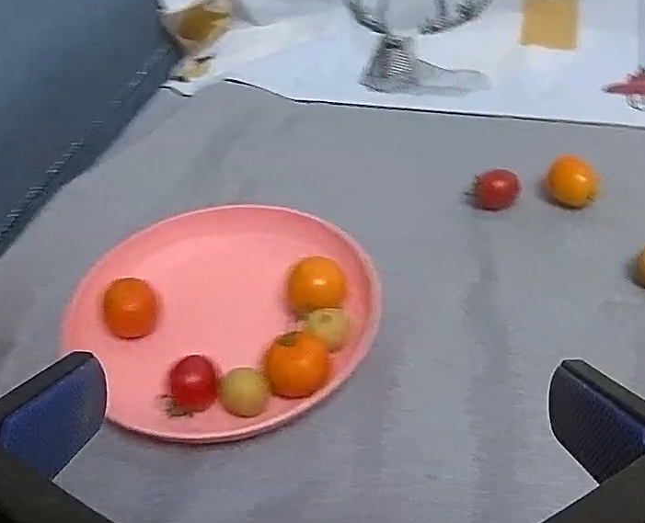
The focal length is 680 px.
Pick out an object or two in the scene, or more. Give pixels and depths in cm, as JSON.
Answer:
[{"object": "orange", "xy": [572, 181], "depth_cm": 47.6}, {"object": "red tomato", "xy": [497, 187], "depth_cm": 49.1}]

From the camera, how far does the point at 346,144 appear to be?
0.588 meters

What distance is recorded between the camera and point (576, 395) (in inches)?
4.74

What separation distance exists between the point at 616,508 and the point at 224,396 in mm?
330

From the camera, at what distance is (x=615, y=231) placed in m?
0.462

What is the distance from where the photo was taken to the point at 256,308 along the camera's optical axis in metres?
0.443

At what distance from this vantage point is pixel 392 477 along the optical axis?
34.7 centimetres

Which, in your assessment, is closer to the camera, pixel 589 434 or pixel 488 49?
pixel 589 434

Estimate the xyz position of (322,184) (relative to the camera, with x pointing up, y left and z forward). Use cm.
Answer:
(6.2, 0.0, 55.2)

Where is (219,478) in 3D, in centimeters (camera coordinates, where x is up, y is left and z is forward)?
(-11.8, 5.5, 35.7)

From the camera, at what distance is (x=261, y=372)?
1.276ft

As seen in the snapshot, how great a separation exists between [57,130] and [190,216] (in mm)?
165

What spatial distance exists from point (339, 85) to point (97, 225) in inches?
10.99

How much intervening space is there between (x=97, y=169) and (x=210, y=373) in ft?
0.852

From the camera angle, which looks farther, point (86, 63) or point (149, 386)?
point (86, 63)

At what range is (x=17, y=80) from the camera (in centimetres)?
50.8

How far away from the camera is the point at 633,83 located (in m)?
0.596
